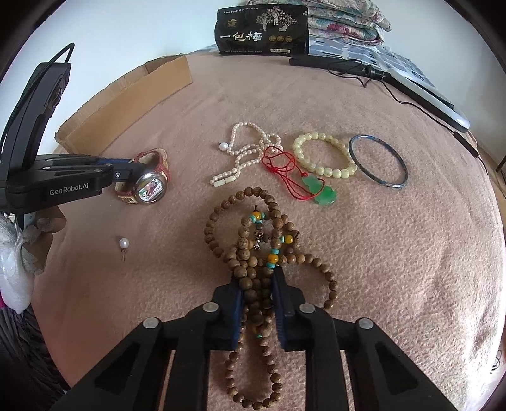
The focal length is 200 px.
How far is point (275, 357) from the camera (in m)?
0.096
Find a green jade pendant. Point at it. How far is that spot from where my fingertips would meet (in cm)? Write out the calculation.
Where the fingertips would meet: at (256, 273), depth ~ 12.9 cm
Green jade pendant: at (317, 189), depth ~ 14.6 cm
Ahead = object depth - fingertip depth = 14.6 - 12.9 = 1.7 cm
Right of the fingertips ~ 4.8 cm
Down from the fingertips ~ -6.0 cm
Straight-line distance = sqrt(ahead**2 + right**2 + down**2) = sqrt(1.7**2 + 4.8**2 + (-6.0)**2) = 7.9 cm
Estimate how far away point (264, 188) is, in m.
0.152
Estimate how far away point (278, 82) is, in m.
0.254
